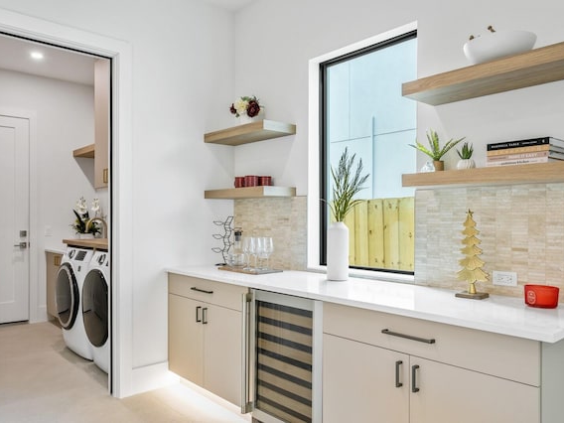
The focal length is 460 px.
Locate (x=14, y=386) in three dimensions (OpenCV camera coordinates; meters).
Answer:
(-1.85, 1.21, 3.23)

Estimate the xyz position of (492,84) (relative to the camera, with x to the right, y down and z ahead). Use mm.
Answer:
(939, -566, 2052)

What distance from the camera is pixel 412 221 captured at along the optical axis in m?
2.68

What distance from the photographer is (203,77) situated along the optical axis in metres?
3.58

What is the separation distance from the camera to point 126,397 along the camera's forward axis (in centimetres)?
310

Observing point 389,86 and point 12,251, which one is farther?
point 12,251

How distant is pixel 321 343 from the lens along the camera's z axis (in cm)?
220

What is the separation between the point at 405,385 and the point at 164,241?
82.1 inches

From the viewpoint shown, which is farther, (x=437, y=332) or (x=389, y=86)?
(x=389, y=86)

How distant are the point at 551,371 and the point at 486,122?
1200 mm

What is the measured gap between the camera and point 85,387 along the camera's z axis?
323cm

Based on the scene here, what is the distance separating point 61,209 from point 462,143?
453 centimetres

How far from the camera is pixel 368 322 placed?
198 centimetres

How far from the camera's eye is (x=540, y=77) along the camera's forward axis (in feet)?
6.39

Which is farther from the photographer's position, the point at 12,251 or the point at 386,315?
the point at 12,251

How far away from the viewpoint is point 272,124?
3.12m

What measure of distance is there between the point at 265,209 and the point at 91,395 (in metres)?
1.73

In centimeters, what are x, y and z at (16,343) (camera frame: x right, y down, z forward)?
(-242, 120, 427)

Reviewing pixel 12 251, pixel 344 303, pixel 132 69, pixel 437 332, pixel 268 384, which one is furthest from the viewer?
pixel 12 251

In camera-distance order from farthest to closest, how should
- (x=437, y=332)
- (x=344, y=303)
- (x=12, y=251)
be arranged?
(x=12, y=251), (x=344, y=303), (x=437, y=332)

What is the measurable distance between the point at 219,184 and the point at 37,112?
2805 mm

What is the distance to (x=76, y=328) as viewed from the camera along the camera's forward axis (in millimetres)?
3844

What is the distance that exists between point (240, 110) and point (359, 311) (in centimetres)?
190
